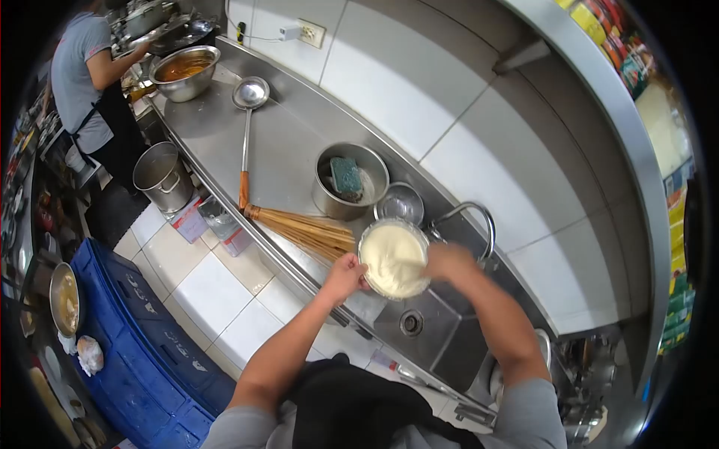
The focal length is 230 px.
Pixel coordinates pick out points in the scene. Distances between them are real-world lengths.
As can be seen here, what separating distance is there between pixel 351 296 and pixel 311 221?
0.724 feet

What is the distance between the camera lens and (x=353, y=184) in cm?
63.2

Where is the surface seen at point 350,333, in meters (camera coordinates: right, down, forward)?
(-0.004, 0.652, 1.367)

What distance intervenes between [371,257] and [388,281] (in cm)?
7.5

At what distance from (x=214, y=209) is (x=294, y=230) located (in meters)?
0.673

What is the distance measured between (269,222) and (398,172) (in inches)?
15.24

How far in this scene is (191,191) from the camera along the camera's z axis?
936 mm

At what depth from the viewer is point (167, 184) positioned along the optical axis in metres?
0.716

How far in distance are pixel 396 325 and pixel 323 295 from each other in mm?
530

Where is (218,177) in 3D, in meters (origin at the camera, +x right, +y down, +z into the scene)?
(-0.399, -0.160, 0.596)

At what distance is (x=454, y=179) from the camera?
565 mm

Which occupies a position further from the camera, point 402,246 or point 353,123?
point 353,123

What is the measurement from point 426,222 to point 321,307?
42.5 cm

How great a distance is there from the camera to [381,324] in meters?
0.832

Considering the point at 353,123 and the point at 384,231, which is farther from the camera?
the point at 353,123

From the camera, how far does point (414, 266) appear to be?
0.616 metres

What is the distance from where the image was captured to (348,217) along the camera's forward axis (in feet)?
2.082

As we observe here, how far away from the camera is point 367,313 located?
1.888 feet

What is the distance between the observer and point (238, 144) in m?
0.689

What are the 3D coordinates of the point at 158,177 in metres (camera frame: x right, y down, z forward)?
(-0.799, -0.219, 0.688)
